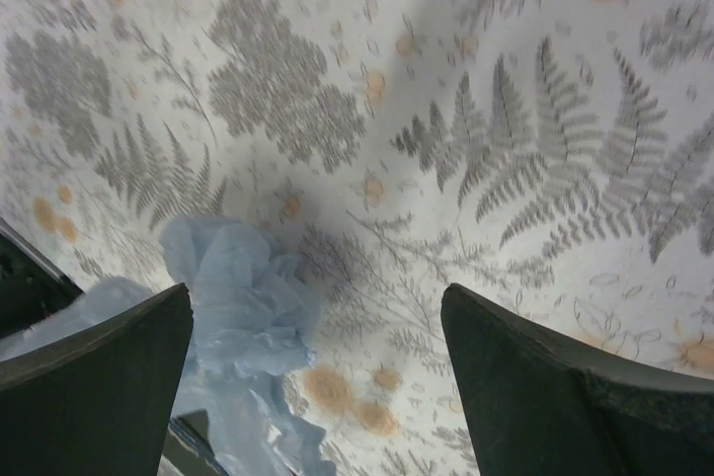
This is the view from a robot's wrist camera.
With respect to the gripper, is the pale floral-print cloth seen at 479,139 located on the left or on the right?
Confirmed: right.
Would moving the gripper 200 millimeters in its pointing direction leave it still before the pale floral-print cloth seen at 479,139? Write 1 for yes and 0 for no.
0
